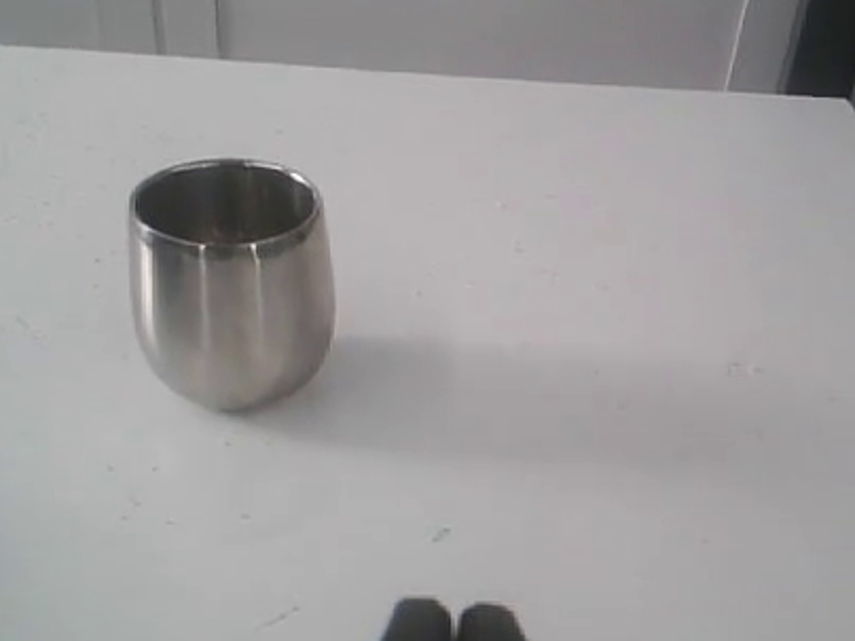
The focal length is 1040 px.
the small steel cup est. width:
6.9 cm
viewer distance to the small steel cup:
35.3 cm
